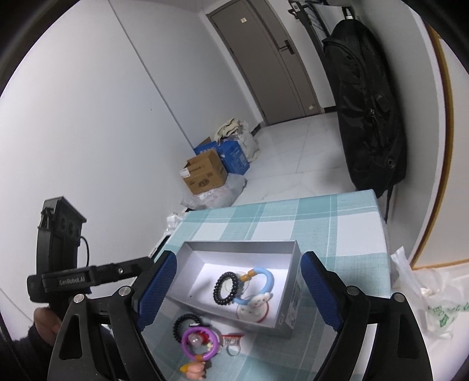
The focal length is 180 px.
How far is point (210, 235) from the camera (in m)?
0.366
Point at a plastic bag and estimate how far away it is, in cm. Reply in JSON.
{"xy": [223, 196], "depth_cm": 117.1}
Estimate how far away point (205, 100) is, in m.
1.558
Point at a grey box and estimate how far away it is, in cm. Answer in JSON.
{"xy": [202, 261], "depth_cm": 30.2}
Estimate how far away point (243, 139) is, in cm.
152.0
